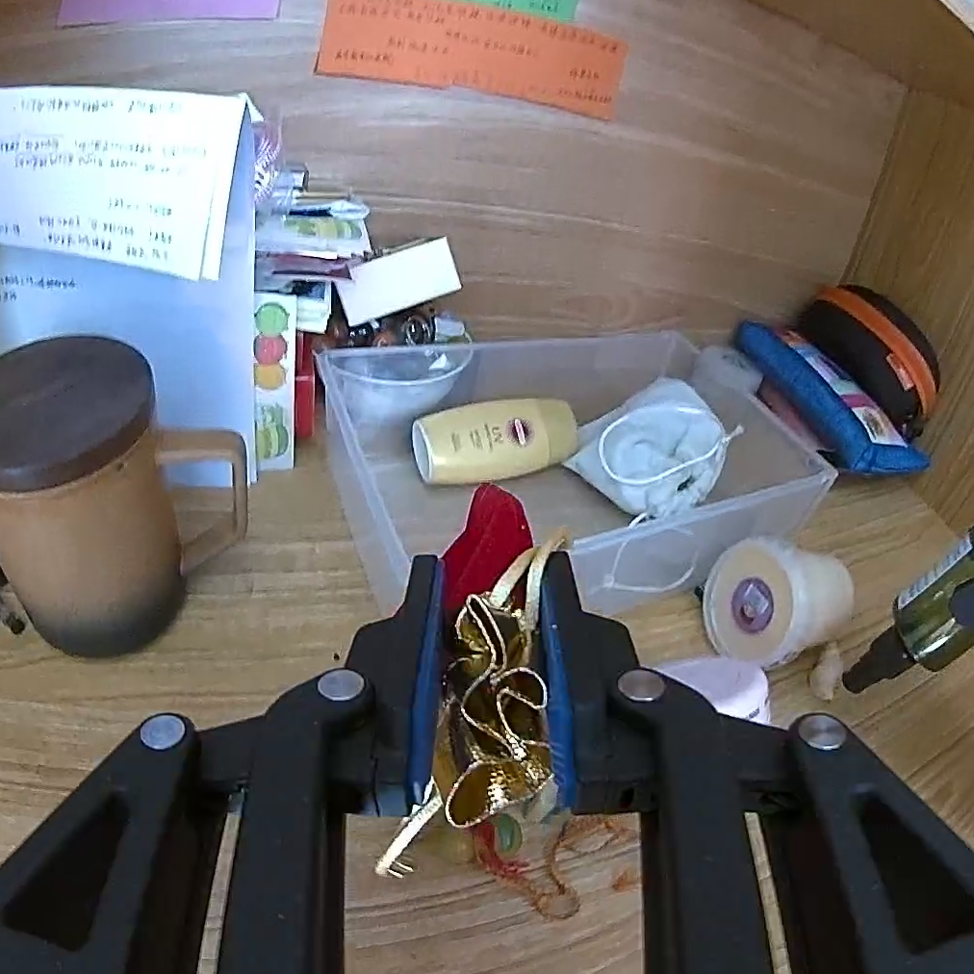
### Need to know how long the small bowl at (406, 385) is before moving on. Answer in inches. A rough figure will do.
3 inches

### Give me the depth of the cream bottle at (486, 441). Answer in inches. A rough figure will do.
14 inches

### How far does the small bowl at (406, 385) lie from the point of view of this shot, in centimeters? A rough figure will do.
34 centimeters

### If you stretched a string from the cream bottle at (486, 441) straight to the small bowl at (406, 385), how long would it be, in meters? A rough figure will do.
0.06 meters

